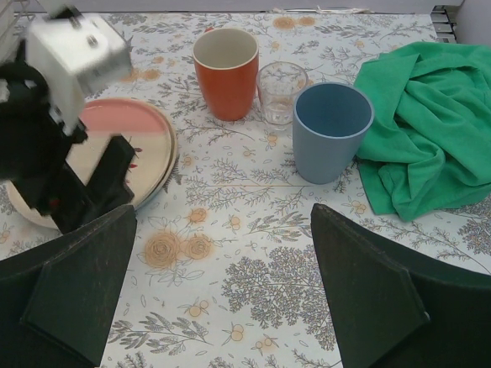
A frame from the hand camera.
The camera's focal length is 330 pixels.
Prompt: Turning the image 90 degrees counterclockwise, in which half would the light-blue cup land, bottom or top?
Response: Top

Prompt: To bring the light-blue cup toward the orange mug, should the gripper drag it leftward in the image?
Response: Yes

